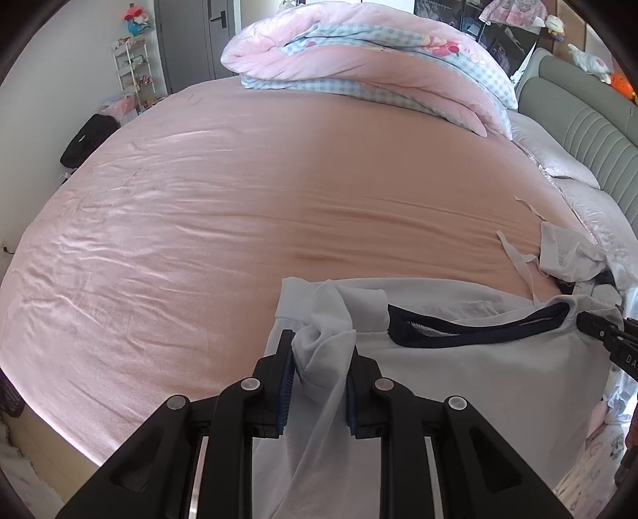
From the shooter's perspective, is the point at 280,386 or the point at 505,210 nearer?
the point at 280,386

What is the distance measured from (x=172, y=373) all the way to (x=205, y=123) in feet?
1.86

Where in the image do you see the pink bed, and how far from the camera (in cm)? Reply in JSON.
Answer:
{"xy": [239, 200], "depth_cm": 29.5}

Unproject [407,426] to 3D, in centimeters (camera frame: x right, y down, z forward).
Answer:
(2.6, 4.3, 5.6)

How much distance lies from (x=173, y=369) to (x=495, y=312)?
0.31 meters

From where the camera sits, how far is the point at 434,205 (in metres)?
0.31

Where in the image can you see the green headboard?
(590,132)

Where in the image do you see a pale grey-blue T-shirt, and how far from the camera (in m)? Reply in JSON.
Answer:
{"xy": [479, 379], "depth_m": 0.156}

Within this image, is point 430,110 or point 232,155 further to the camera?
point 430,110

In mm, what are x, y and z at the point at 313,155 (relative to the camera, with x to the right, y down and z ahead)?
(-4, -193, 370)

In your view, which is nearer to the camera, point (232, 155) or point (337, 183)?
point (337, 183)

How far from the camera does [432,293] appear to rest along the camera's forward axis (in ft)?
0.69

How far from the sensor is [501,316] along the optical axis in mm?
199

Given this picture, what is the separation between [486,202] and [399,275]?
0.26 metres

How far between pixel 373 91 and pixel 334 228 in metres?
0.62

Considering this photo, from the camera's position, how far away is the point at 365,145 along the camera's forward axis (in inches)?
15.93

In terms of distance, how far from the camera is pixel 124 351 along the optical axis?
0.562 feet

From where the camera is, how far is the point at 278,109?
1.708 feet

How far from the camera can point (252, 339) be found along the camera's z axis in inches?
7.56

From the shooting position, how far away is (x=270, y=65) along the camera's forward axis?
500 millimetres
